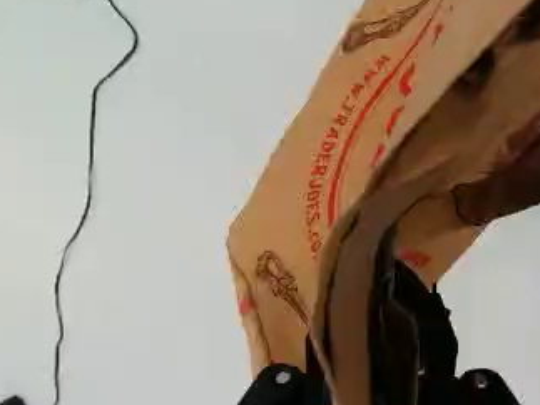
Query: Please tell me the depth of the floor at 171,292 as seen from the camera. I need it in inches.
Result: 41.8
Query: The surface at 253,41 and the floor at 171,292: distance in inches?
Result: 24.2
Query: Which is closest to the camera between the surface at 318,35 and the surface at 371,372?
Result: surface at 371,372
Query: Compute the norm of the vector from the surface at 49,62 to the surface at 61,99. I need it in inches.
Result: 3.4
